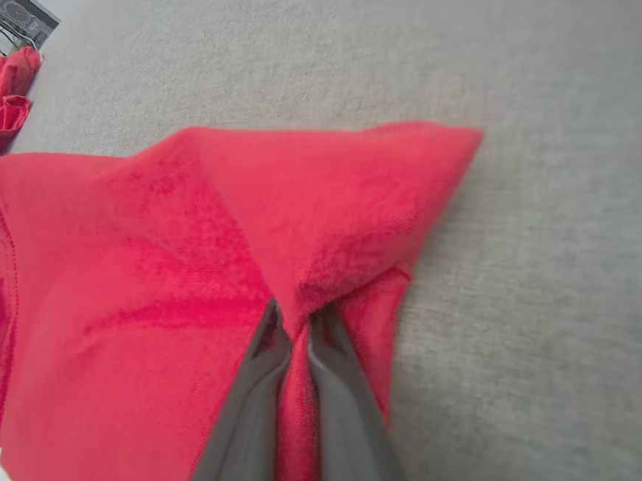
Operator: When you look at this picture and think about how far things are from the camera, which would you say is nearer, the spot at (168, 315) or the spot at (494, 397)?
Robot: spot at (494, 397)
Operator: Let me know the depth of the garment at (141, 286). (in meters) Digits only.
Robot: 0.114
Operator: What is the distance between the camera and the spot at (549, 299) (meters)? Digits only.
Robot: 0.072
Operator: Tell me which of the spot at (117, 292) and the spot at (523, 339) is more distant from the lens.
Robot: spot at (117, 292)
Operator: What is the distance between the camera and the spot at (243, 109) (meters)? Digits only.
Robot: 0.144
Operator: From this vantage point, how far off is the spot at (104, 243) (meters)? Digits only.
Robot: 0.127
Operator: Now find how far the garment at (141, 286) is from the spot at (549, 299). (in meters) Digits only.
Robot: 0.111
